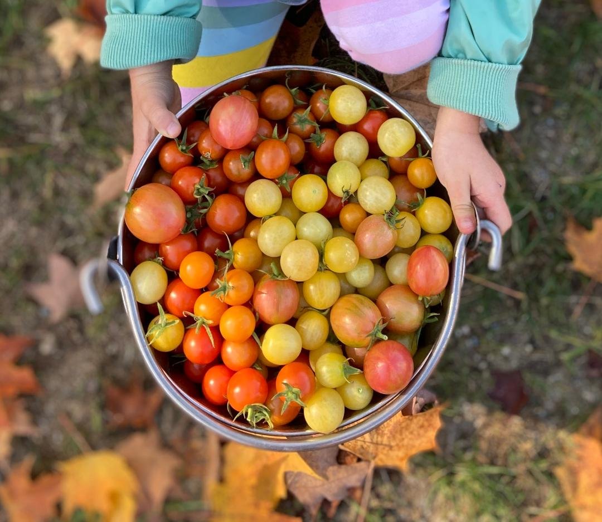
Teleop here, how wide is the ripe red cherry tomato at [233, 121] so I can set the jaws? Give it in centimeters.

Looks like 3 centimeters.

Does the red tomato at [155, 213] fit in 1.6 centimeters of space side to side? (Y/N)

N

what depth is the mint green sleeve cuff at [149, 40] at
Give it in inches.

23 inches or so.

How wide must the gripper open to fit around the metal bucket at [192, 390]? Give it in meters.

It measures about 0.24 meters.

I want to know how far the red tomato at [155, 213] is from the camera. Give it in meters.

That's 0.57 meters.

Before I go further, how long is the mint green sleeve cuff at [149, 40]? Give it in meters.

Somewhere around 0.07 meters.

